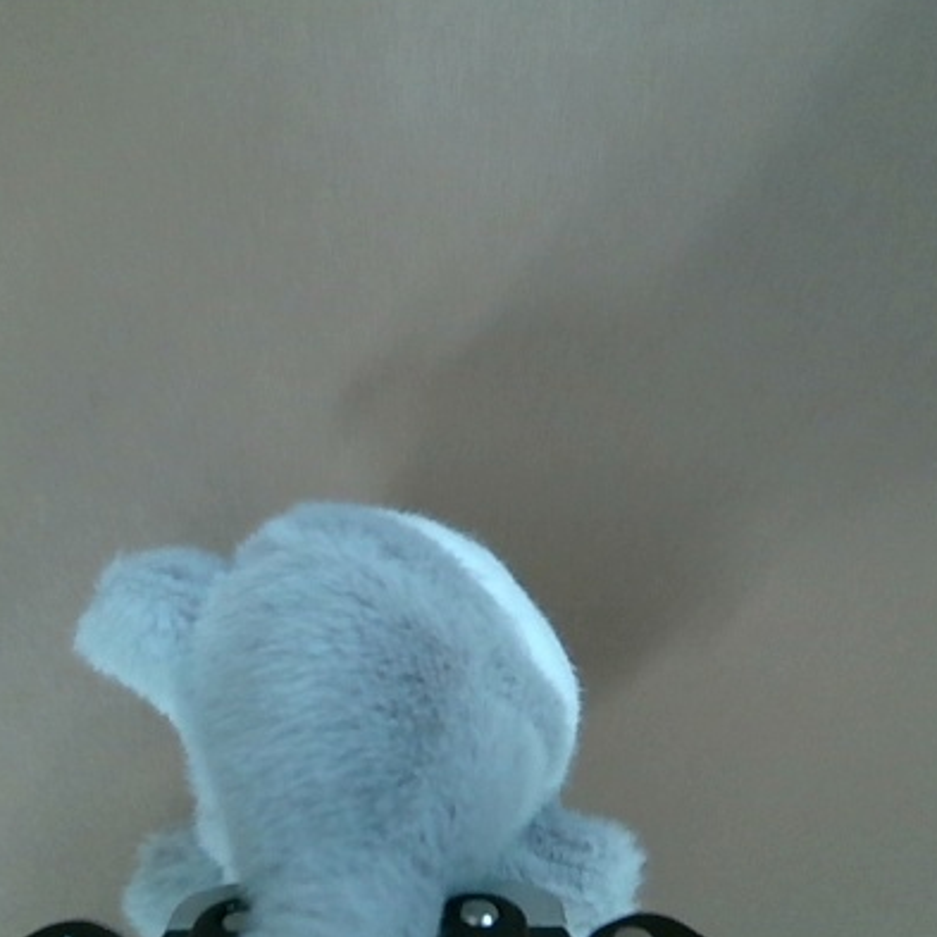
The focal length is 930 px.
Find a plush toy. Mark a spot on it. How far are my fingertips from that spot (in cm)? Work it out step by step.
Where the fingertips would meet: at (380, 842), depth ≈ 16.4 cm
Plush toy: at (365, 687), depth ≈ 13.0 cm
Ahead = object depth − fingertip depth = 13.0 − 16.4 = -3.4 cm
Right of the fingertips ≈ 0.0 cm
Down from the fingertips ≈ -3.4 cm
Straight-line distance = √(ahead² + right² + down²) = √((-3.4)² + 0.0² + (-3.4)²) = 4.8 cm
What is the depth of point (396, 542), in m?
0.149
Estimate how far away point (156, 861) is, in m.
0.160
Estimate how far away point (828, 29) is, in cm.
20.1
